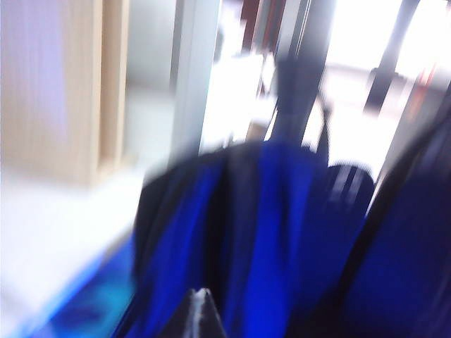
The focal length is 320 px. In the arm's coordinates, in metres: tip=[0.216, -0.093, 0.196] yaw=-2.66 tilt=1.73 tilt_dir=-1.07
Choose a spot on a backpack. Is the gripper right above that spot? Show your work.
Backpack: at (268, 233)
Spot straight below the gripper: below the picture
Error right in the picture: about 0.088 m
Error up in the picture: about 0.304 m
Picture right, in the arm's axes = (cos(yaw), sin(yaw)) = (cos(-2.66), sin(-2.66)) = (-0.886, -0.463)
Picture up, in the arm's axes = (-sin(yaw), cos(yaw)) = (0.463, -0.886)
Move = error right * picture right + error up * picture up = 0.088 * (-0.886, -0.463) + 0.304 * (0.463, -0.886) = (0.063, -0.310) m
New position = tip + move = (0.216, -0.093) + (0.063, -0.310) = (0.279, -0.403) m
Length of the move = sqrt(0.063^2 + (-0.310)^2) = 0.316 m
Lined up (within 0.02 m)? 0.316 >= 0.02, so no
